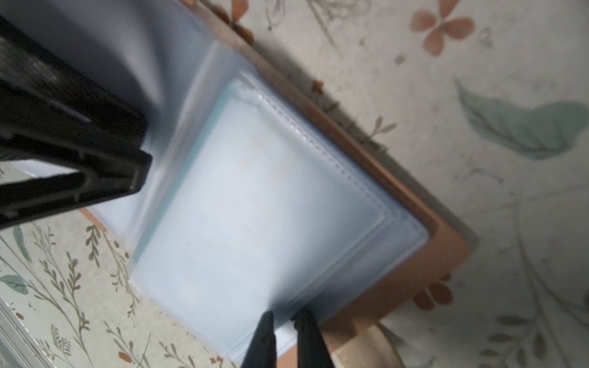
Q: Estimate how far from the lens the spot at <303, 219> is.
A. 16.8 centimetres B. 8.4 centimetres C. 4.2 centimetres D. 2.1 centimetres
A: B
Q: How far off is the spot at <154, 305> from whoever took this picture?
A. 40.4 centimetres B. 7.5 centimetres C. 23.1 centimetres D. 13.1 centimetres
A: D
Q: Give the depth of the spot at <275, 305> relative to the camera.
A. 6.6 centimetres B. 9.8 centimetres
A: B
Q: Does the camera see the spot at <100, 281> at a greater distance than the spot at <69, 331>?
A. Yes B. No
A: B
